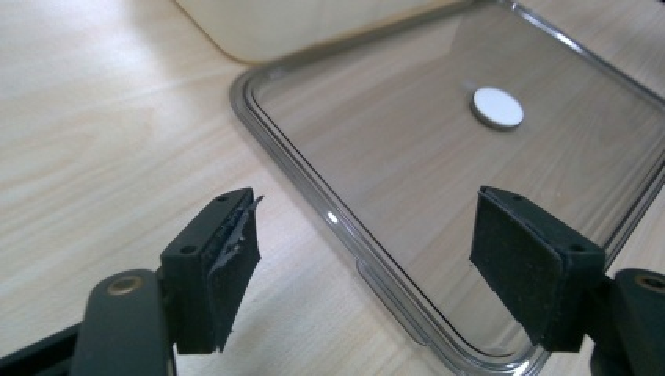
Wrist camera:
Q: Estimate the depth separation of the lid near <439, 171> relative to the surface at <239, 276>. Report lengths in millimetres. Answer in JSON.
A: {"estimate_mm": 107}
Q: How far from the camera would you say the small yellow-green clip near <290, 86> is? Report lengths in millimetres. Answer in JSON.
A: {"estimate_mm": null}
